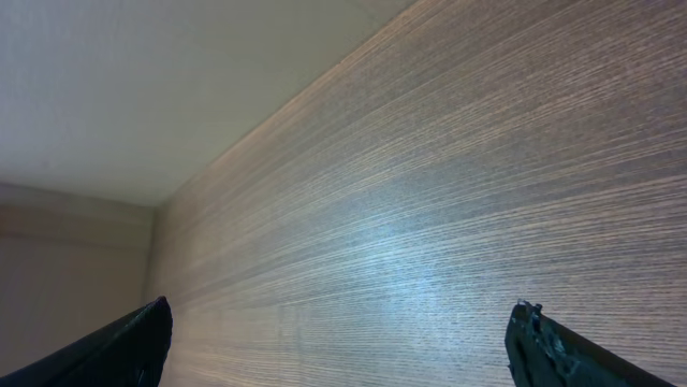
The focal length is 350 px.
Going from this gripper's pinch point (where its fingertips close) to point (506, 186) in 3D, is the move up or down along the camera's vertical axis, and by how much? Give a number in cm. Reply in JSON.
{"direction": "up", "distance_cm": 3.9}

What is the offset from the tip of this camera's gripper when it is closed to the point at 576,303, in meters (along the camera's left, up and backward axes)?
(-0.139, -0.030, -0.107)

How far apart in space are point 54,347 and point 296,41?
2.863ft

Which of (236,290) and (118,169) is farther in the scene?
(118,169)

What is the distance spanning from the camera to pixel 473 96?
0.281 metres

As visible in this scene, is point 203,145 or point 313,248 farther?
point 203,145

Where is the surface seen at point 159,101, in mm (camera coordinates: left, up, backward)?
(256, 129, -491)

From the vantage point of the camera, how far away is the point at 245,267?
505mm

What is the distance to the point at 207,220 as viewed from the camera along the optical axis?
64.9cm

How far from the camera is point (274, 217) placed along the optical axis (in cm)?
47.1

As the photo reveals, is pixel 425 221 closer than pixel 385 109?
Yes

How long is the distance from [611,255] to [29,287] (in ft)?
3.383

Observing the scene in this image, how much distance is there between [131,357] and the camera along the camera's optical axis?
7.7 centimetres

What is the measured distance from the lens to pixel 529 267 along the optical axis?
22.4 cm

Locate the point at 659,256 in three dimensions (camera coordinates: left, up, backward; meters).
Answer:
(-0.167, -0.033, -0.180)

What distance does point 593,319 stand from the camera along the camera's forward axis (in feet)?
0.638

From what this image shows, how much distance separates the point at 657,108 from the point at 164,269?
33.43 inches

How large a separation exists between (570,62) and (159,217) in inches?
36.13

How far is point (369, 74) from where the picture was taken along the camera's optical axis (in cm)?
38.4

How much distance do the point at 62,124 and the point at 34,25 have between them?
221 mm

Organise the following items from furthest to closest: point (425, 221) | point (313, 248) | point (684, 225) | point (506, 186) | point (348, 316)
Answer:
point (313, 248)
point (348, 316)
point (425, 221)
point (506, 186)
point (684, 225)

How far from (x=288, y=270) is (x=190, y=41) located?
0.935 feet

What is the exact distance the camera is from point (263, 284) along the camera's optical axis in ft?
1.499

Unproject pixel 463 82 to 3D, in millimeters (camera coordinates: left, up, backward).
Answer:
(-103, 93, -291)

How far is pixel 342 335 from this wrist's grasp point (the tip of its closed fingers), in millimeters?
258

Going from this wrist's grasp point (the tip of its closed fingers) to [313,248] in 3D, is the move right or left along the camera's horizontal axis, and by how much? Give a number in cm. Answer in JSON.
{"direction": "left", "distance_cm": 2.9}

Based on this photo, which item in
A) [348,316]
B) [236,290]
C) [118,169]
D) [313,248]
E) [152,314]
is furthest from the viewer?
[118,169]
